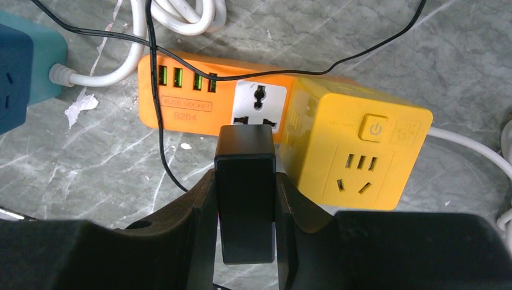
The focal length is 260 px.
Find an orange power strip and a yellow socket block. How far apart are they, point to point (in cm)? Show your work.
Orange power strip: at (203, 104), depth ≈ 17.4 cm
Yellow socket block: at (354, 129), depth ≈ 12.4 cm
Offset across the image ≈ 8.5 cm
Depth offset = 17.4 − 12.4 = 5.0 cm
Total distance = √(offset across the image² + depth offset²) = √(8.5² + 5.0²) = 9.9 cm
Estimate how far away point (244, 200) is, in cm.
13.3
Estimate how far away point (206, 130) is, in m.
0.181
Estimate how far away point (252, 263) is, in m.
0.150
